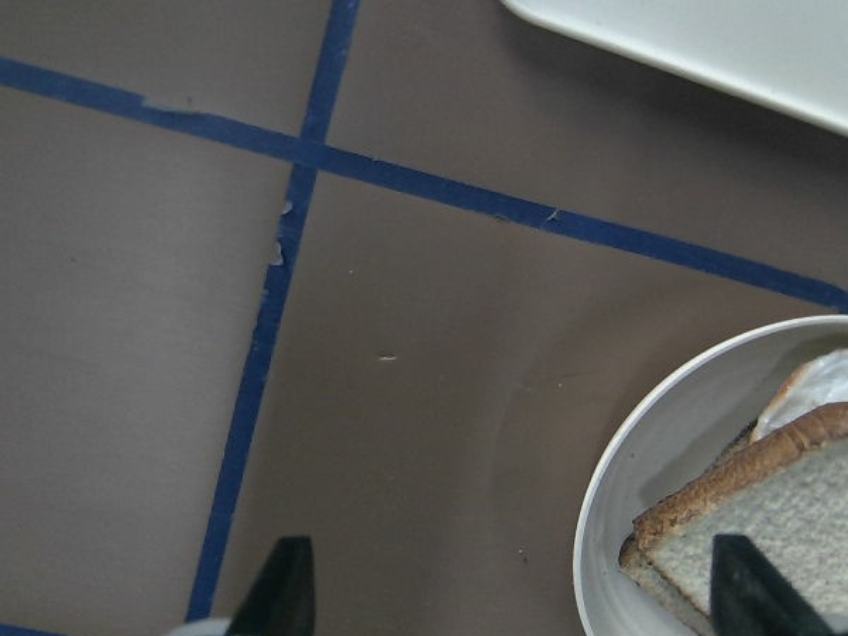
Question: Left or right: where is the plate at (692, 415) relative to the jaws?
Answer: right

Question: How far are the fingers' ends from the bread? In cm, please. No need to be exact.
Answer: 16

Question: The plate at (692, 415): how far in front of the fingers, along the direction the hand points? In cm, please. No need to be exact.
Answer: 11

